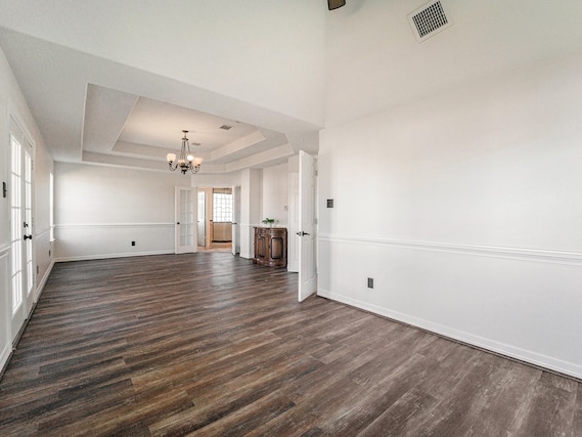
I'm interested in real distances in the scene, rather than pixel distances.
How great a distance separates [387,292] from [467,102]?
7.26 ft

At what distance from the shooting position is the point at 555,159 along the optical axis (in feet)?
7.22

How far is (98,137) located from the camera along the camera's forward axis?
17.5 ft

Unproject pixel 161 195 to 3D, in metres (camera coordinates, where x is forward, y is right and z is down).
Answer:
(8.56, -3.77, -0.66)

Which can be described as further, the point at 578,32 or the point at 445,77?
the point at 445,77

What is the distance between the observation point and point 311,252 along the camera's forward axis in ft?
14.3

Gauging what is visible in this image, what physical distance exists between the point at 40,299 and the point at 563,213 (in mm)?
6132

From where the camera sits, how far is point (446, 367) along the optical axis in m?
2.30

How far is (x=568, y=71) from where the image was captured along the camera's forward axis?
2163mm

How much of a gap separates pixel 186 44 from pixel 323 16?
4.77 feet

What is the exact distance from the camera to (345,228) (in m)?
3.90

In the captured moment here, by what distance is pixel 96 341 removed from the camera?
9.42 feet

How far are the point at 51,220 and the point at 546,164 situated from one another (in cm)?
858

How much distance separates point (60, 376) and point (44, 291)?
10.2 ft

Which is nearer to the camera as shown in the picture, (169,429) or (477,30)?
(169,429)

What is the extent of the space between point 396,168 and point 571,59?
1.64 metres

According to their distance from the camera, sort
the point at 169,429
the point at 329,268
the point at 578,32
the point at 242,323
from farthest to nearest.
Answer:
the point at 329,268
the point at 242,323
the point at 578,32
the point at 169,429

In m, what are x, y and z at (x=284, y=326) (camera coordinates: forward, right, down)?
(3.15, -0.06, 1.19)

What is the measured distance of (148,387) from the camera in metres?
2.10

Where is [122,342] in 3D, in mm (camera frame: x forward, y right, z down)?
(2847, -1623, 1197)

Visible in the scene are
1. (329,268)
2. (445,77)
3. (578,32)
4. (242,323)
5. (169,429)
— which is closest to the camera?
(169,429)

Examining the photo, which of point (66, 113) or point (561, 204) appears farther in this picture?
point (66, 113)

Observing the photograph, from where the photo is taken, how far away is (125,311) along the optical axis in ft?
12.1
